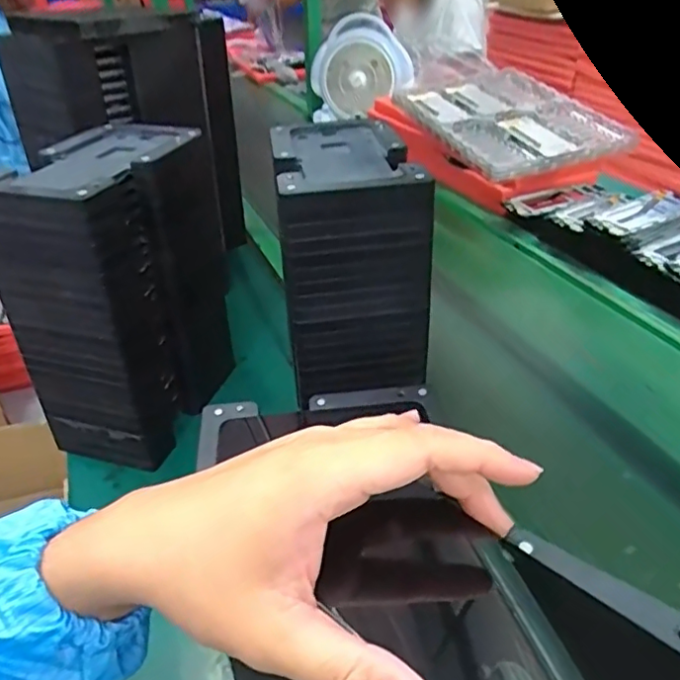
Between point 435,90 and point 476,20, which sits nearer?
point 435,90

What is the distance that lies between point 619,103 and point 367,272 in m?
2.439

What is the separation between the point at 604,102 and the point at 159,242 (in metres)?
2.497

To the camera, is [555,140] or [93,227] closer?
[93,227]

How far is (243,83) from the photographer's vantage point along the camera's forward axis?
2.602 m

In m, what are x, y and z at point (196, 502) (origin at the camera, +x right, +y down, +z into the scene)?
(-0.057, 0.065, 0.234)

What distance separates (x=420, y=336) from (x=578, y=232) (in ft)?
1.759

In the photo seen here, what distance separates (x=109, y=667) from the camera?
0.867 feet

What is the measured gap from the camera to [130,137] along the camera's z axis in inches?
22.46

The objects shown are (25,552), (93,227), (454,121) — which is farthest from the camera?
(454,121)

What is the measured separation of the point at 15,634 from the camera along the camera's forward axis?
23.4 centimetres

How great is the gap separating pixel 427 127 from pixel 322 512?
1.070 metres

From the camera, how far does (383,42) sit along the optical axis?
155.6cm

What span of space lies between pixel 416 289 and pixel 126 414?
0.277 meters

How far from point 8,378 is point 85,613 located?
1886mm

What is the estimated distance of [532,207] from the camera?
101.8 cm

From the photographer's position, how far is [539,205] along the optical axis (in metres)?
1.019

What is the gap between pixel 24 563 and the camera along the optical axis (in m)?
0.248

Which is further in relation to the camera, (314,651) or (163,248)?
(163,248)

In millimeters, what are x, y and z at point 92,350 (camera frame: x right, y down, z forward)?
(-205, 9, 483)

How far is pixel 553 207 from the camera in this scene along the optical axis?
0.991 metres

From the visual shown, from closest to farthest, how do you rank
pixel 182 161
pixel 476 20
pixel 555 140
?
pixel 182 161 < pixel 555 140 < pixel 476 20

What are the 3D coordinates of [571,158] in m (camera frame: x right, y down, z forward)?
(0.399, -0.312, 1.007)
